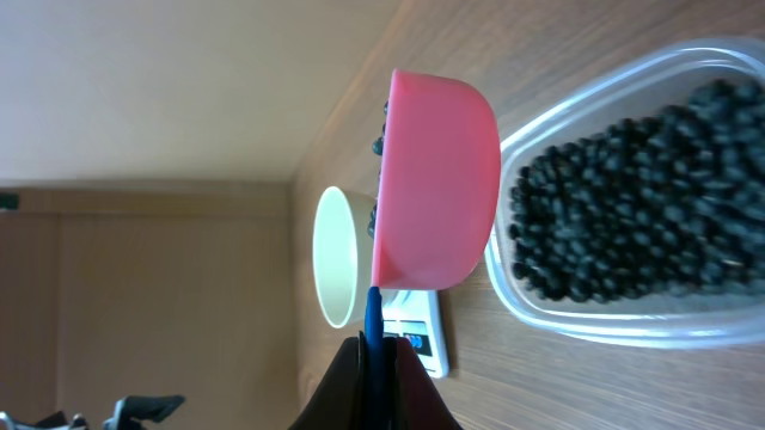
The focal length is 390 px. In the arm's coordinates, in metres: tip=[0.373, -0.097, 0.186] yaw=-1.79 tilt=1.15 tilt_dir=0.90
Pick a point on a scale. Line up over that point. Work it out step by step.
Scale: pixel (410, 314)
Where the gripper would land: (721, 291)
Error right in the picture ≈ -0.304 m
Error up in the picture ≈ -0.089 m
Picture right, in the arm's axes = (cos(yaw), sin(yaw)) = (cos(-1.79), sin(-1.79)) = (-0.217, -0.976)
Picture up, in the arm's axes = (-sin(yaw), cos(yaw)) = (0.976, -0.217)
Move = error right × picture right + error up × picture up = -0.304 × (-0.217, -0.976) + (-0.089) × (0.976, -0.217) = (-0.021, 0.316) m
Goal = tip + move = (0.373, -0.097) + (-0.021, 0.316) = (0.352, 0.219) m
Length of the move = √((-0.021)² + 0.316²) = 0.317 m
Lined up already (within 0.02 m)? 0.317 ≥ 0.02, so no
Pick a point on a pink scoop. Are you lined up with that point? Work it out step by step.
Pink scoop: pixel (439, 174)
Where the gripper would land: (721, 291)
Error right in the picture ≈ 0.001 m
Error up in the picture ≈ 0.045 m
Picture right, in the arm's axes = (cos(yaw), sin(yaw)) = (cos(-1.79), sin(-1.79)) = (-0.217, -0.976)
Picture up, in the arm's axes = (-sin(yaw), cos(yaw)) = (0.976, -0.217)
Move = error right × picture right + error up × picture up = 0.001 × (-0.217, -0.976) + 0.045 × (0.976, -0.217) = (0.044, -0.011) m
Goal = tip + move = (0.373, -0.097) + (0.044, -0.011) = (0.417, -0.108) m
Length of the move = √(0.044² + (-0.011)²) = 0.045 m
Lined up (within 0.02 m)? 0.045 ≥ 0.02, so no
